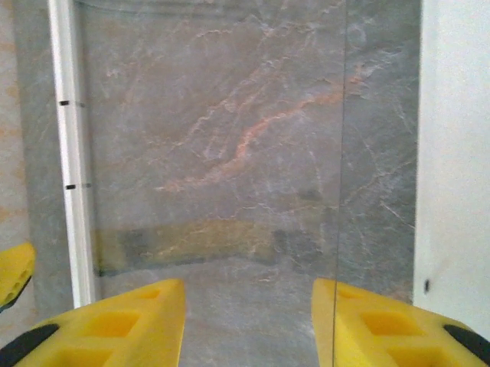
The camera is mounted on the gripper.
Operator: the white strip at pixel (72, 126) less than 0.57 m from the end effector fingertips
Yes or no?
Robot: Yes.
